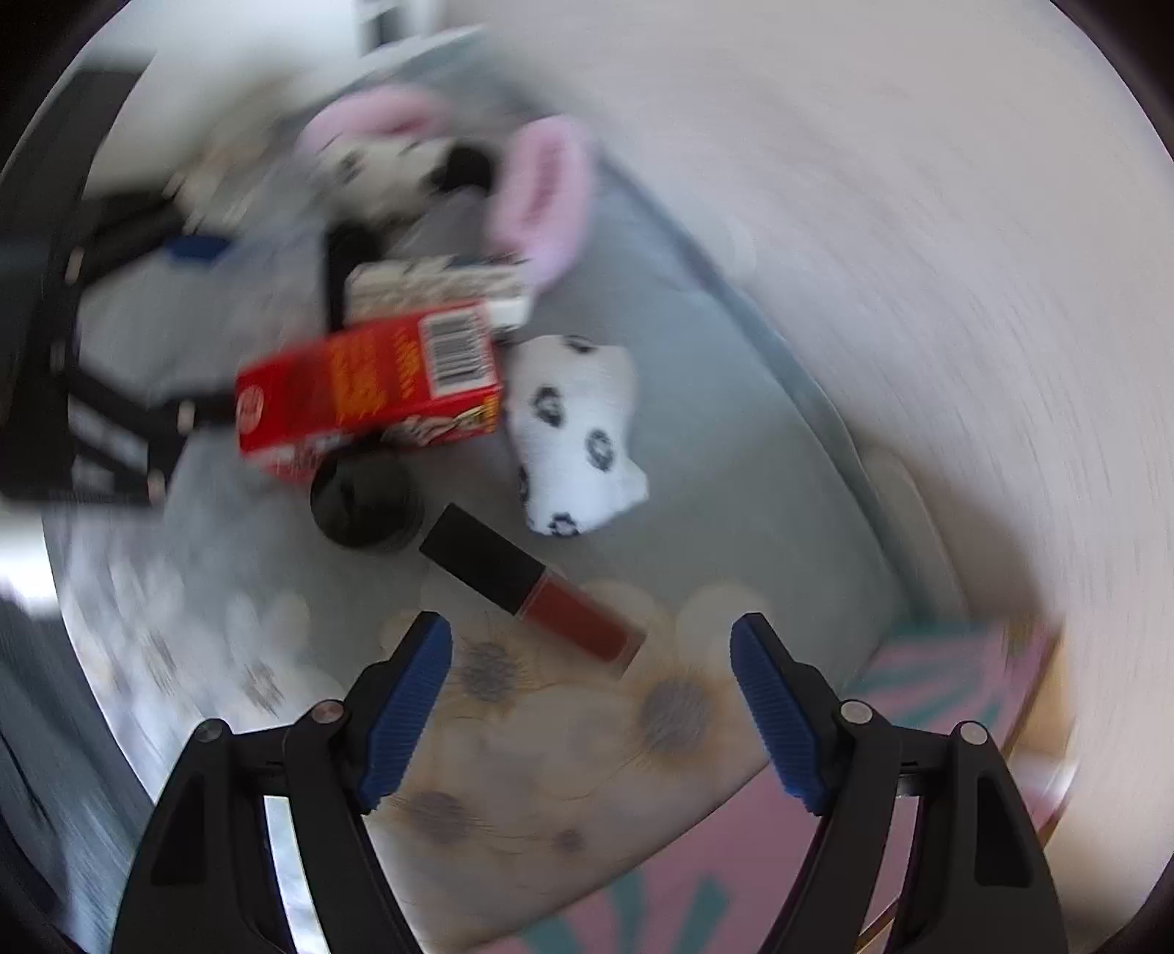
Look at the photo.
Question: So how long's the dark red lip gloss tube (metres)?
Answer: 0.096

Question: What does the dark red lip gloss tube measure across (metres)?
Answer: 0.022

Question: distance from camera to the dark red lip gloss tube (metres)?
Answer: 0.173

